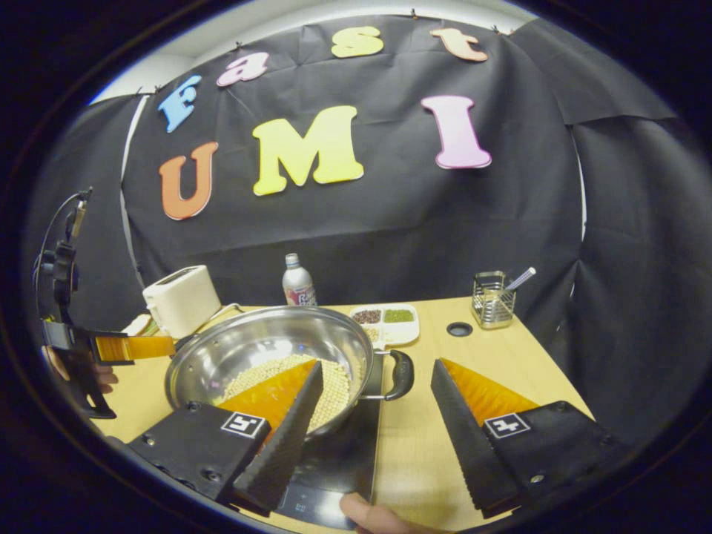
Along the camera's viewing axis, the point at [491, 268] is 66 centimetres out.
Given the point at [382, 205] and the point at [251, 340], the farther one from the lens is the point at [382, 205].
From the viewpoint of this photo, the point at [394, 392] is 18 centimetres away.
Along the camera's viewing axis, the point at [306, 282] is 49 centimetres out.
The distance between the lens and the point at [511, 164] is 54 centimetres.
